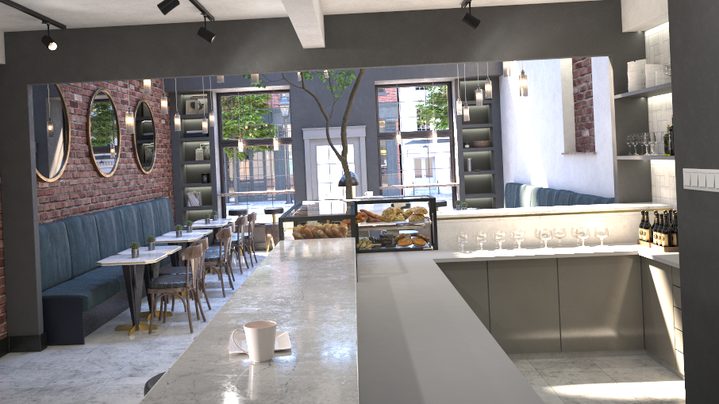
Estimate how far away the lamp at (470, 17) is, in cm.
594.5
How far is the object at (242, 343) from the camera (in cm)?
200.0
